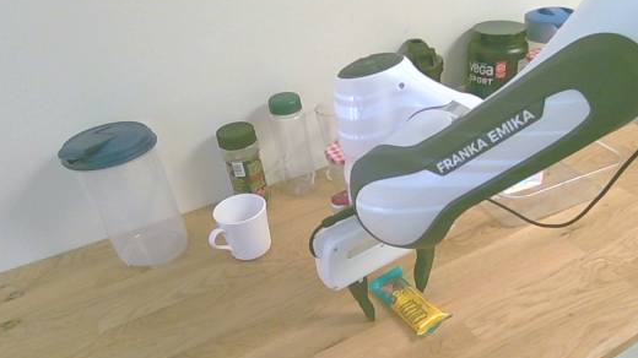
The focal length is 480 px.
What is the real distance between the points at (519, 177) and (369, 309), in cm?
36.3
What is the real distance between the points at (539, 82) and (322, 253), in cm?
33.2
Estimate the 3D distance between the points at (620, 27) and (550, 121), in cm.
6.5
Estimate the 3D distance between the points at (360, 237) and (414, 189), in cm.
19.7
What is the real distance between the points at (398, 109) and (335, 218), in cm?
15.0
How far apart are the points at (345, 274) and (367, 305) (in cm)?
8.5
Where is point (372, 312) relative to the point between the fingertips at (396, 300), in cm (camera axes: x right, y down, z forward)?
-3.4, 0.9, -3.7
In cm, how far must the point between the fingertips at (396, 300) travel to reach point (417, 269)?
5.6
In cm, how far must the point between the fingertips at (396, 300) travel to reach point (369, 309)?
5.7
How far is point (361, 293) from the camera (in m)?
0.623
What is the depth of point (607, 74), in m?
0.281
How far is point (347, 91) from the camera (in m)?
0.468
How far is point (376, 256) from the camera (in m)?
0.594
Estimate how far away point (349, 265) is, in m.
0.575
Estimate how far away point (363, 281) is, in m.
0.615
